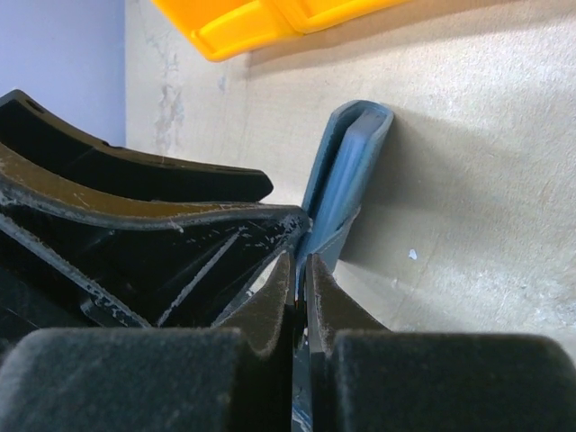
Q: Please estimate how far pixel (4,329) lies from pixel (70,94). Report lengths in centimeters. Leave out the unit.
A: 59.9
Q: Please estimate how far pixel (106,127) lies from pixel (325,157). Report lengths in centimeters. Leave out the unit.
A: 59.6
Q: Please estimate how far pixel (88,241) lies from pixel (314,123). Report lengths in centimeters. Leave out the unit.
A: 17.9
